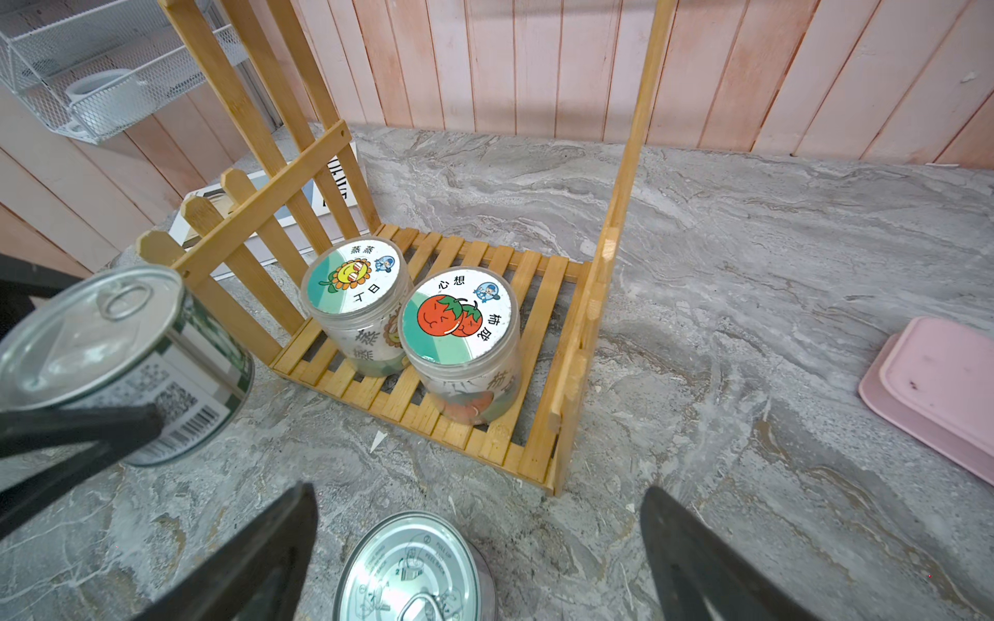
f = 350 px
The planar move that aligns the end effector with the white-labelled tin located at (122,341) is 6.2 inches left and 0.2 inches up.
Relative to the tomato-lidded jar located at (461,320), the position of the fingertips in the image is lower.
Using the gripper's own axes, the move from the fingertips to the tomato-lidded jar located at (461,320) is 0.5 inches left, 1.0 inches down and 5.6 inches forward.
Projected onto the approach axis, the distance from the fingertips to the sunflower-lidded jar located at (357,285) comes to 7.1 inches.
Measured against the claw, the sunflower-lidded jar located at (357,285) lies left.
